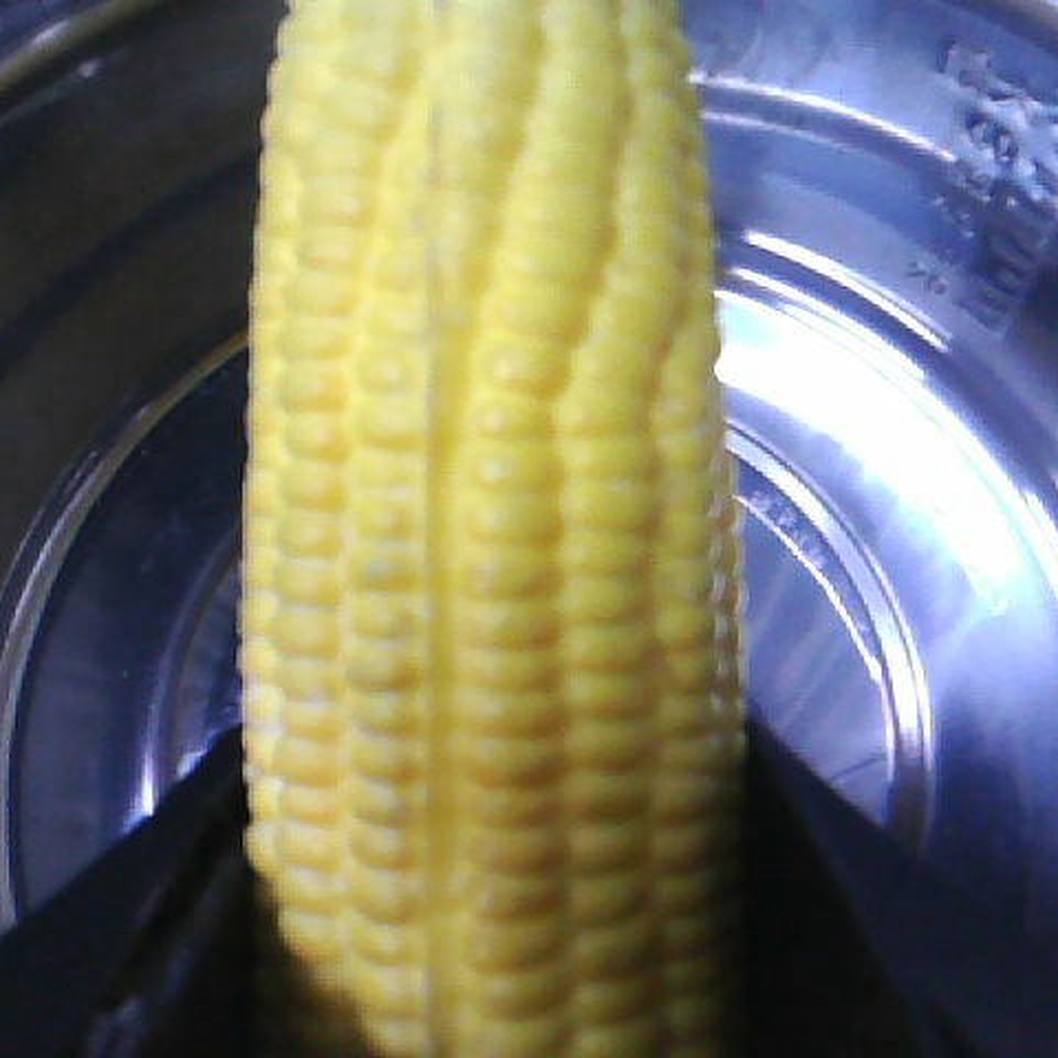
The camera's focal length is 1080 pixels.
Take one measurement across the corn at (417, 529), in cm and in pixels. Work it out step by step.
Physical size ≈ 4.3 cm
Opposite edges: (243, 529), (737, 529)
Apparent size = 737 - 243 = 494 px
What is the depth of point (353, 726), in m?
0.09
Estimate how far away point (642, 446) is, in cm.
8.7
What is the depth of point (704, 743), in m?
0.09
